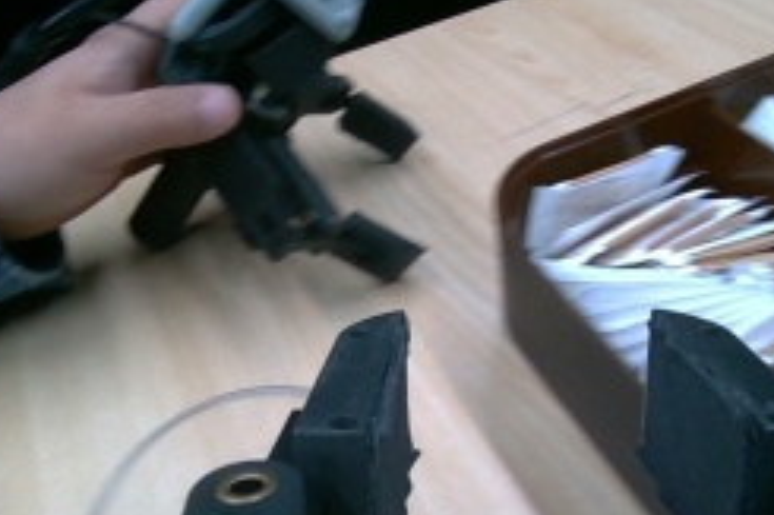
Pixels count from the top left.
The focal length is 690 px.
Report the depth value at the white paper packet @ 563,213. 11.0 inches
